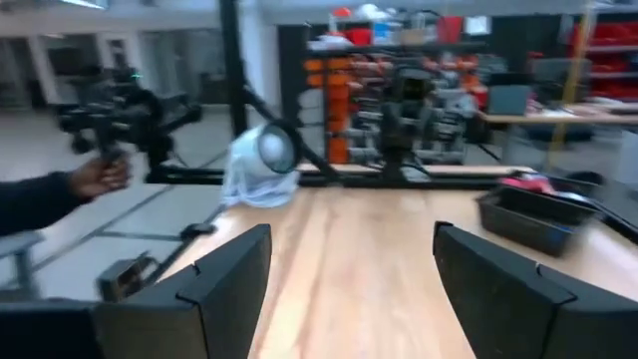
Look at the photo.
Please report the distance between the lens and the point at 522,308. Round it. 7 cm.
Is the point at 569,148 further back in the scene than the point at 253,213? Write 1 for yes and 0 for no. 1
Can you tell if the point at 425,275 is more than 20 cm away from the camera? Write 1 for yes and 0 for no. 1
